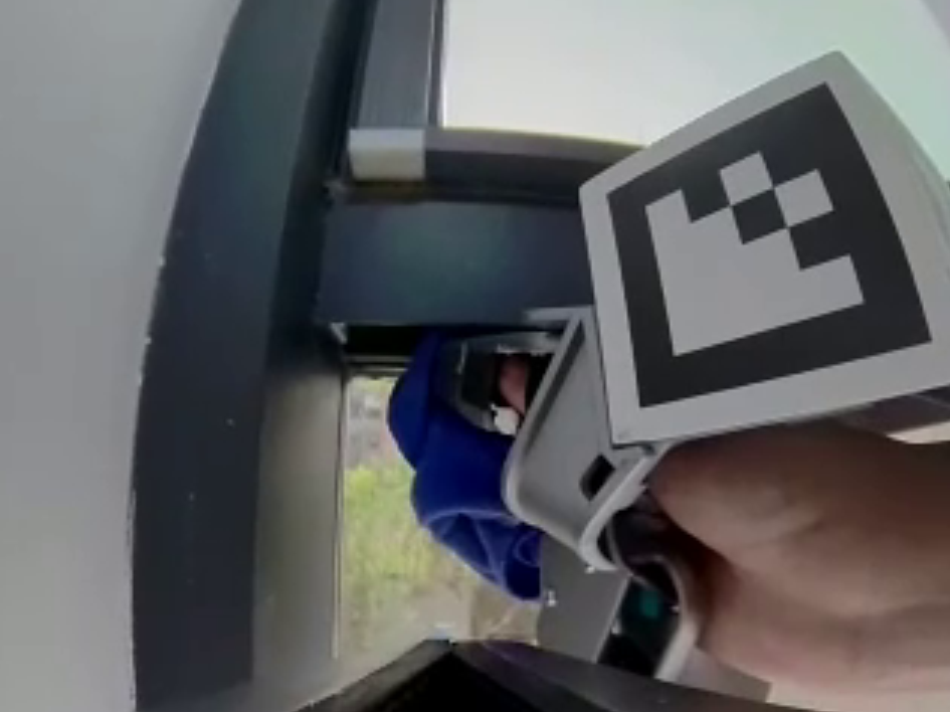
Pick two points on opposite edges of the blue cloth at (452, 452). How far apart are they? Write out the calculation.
Real size: about 12.2 cm
Edge pixels: (417, 351), (500, 587)
Size in the image = sqrt((500 - 417)^2 + (587 - 351)^2) = 250 px
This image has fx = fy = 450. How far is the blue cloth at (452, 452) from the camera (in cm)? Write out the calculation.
Distance from the camera = focal length * real size / size in the image = 450 * 12.2 / 250 = 22.0 cm
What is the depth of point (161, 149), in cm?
13.1
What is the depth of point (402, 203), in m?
0.20
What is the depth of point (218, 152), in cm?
14.7
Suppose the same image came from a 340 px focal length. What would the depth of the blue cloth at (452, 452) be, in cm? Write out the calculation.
Distance from the camera = focal length * real size / size in the image = 340 * 12.2 / 250 = 16.6 cm
